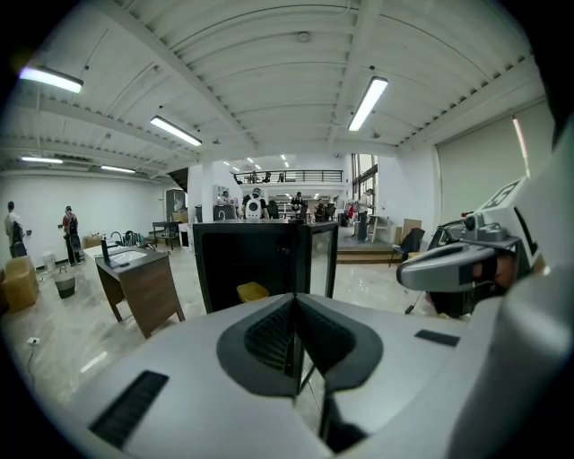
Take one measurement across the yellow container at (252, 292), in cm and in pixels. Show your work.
Physical size ~ 12.8 cm
Opposite edges: (239, 295), (264, 287)
Size in pixels = sqrt((264 - 239)**2 + (295 - 287)**2) = 26 px
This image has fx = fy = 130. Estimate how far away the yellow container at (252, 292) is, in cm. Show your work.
Depth = focal length * physical size / size in pixels = 130 * 12.8 / 26 = 64.0 cm
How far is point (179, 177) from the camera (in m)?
4.035
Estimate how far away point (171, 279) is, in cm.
93.9
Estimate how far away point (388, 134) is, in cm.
232.4
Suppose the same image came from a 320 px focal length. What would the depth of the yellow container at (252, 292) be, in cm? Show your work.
Depth = focal length * physical size / size in pixels = 320 * 12.8 / 26 = 157.5 cm
